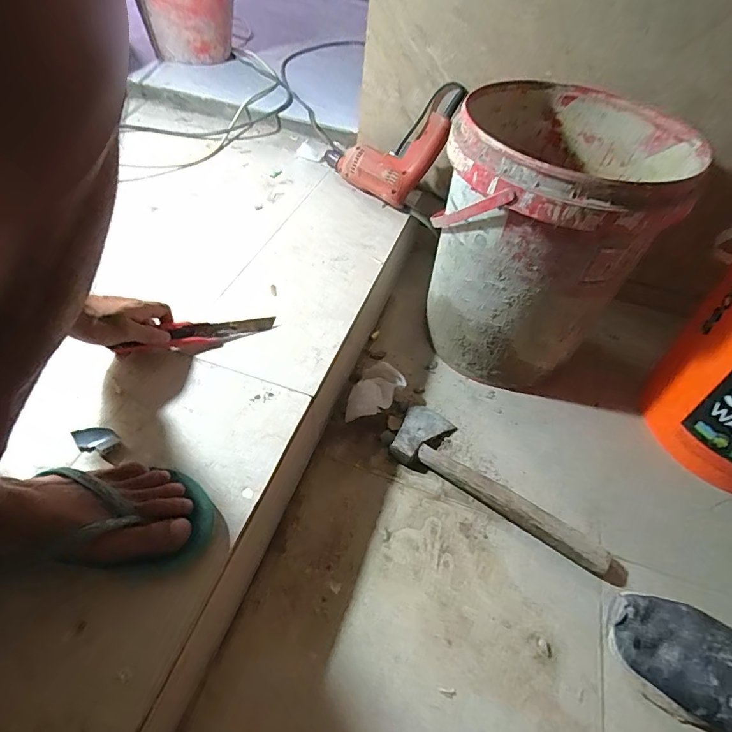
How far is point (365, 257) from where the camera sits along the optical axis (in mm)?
770

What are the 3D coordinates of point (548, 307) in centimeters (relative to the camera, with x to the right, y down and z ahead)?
(25.7, -8.2, 64.2)

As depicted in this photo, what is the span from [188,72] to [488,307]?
3.418 feet

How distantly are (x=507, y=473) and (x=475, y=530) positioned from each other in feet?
0.358

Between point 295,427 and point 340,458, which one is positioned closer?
point 295,427

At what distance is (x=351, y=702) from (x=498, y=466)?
0.355m

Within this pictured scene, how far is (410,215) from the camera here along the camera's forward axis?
0.870 m

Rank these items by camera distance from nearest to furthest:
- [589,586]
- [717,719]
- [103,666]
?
[103,666]
[717,719]
[589,586]

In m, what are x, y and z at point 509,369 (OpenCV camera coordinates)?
(0.231, 0.006, 0.736)

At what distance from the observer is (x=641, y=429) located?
2.390 feet

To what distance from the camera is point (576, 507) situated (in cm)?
63.7

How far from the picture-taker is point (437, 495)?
62.9cm

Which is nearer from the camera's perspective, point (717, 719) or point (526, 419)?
point (717, 719)

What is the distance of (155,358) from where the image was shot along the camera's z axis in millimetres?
589

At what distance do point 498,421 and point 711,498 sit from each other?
320 mm

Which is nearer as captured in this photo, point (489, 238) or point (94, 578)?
point (94, 578)

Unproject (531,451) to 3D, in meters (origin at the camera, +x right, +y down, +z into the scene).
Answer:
(0.250, 0.129, 0.687)

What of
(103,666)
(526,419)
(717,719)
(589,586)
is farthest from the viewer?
(526,419)

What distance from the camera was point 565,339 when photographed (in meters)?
0.709

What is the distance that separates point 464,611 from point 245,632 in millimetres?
250

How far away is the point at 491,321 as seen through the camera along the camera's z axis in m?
0.673

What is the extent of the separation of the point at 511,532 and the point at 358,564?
0.210m

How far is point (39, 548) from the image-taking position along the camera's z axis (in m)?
0.385
